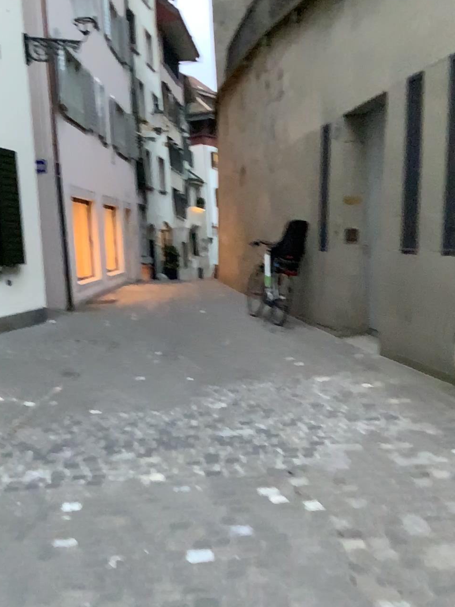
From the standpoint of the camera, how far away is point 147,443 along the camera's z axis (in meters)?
4.81

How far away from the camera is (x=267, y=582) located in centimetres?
274

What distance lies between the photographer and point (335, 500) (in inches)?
139

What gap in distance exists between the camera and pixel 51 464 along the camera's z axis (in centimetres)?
447

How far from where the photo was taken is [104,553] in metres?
3.11

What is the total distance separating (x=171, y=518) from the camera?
346 centimetres

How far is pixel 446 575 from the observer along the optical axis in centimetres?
268

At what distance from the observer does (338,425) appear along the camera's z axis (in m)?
4.85

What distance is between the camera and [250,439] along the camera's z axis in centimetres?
470
